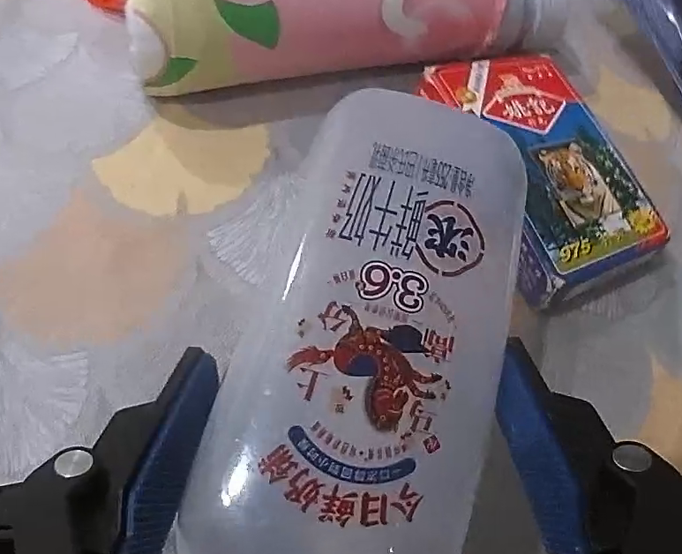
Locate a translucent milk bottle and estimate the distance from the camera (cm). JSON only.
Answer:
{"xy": [383, 270], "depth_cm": 10.7}

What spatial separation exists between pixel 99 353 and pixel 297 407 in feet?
0.231

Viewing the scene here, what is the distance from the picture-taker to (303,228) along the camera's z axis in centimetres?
11.2

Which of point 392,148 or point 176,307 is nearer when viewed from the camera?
point 392,148

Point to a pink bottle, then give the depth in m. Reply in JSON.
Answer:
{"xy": [339, 14], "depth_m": 0.155}

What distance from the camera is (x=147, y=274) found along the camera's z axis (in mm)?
150

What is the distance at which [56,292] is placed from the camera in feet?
0.463

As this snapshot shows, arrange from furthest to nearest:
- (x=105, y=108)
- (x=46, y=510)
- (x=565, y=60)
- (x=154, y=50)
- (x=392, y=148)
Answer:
1. (x=565, y=60)
2. (x=105, y=108)
3. (x=154, y=50)
4. (x=392, y=148)
5. (x=46, y=510)

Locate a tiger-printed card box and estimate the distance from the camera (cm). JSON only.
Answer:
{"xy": [568, 173], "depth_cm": 17.0}

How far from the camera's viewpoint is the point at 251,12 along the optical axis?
144 mm

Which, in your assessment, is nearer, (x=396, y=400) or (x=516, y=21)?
(x=396, y=400)

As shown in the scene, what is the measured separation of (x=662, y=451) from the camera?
0.151 meters

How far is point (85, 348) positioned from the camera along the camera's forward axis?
136 mm

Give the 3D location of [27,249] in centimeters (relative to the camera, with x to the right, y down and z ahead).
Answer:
(-9.5, -0.6, 14.5)

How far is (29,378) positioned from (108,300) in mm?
33

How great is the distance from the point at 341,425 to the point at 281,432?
0.011m

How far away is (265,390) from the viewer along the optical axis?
0.097m

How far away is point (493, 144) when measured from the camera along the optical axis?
127mm

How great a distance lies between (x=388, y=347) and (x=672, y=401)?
0.124 metres

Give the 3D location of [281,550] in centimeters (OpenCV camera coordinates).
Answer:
(-1.1, 4.9, 8.8)
